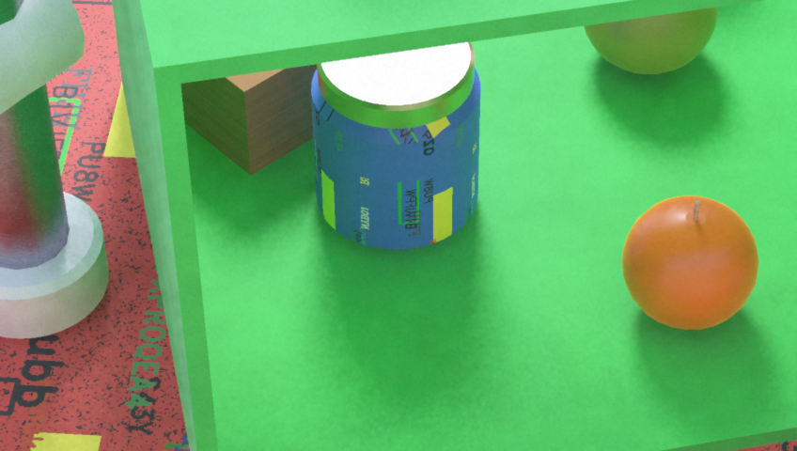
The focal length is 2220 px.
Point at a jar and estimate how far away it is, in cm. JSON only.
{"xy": [398, 145], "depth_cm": 103.2}
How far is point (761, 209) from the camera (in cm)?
110.7
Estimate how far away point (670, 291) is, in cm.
101.5
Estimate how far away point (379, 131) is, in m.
1.032
